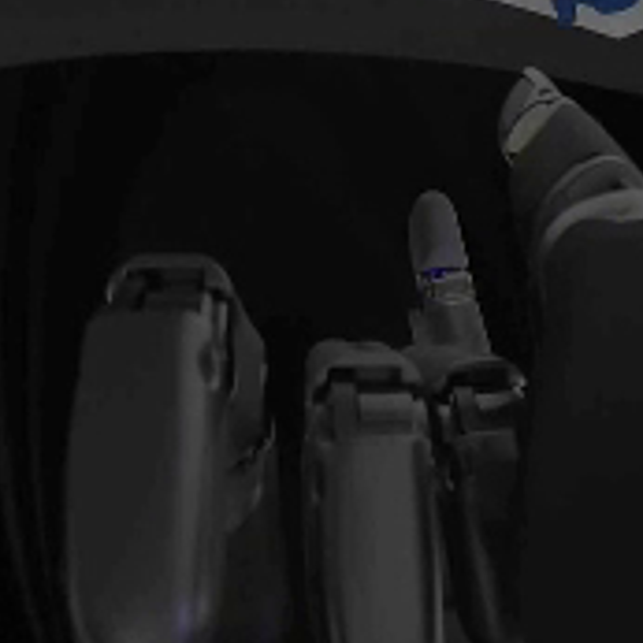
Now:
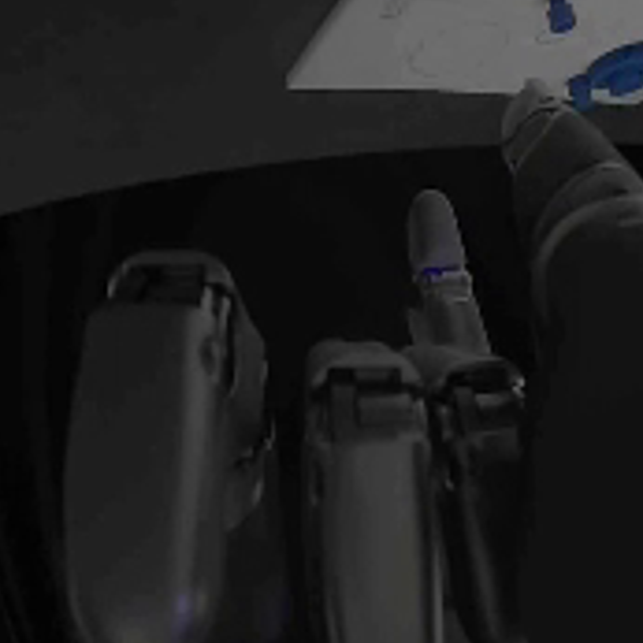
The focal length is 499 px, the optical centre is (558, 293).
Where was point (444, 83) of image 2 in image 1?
out of view
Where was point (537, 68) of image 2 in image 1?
out of view
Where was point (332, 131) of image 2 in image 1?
[299, 18]
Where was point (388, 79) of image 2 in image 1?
out of view
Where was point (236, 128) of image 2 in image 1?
out of view
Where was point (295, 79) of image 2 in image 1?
out of view
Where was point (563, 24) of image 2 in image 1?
out of view
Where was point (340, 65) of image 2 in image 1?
out of view
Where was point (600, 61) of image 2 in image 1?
out of view
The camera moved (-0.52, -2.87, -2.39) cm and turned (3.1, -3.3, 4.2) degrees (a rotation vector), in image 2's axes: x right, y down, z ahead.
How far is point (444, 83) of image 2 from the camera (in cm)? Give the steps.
Match in image 1: out of view, so can't triangulate
Depth by eye: about 32.8 cm
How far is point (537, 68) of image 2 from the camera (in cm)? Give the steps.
Match in image 1: out of view, so can't triangulate
Depth by eye: about 35.5 cm
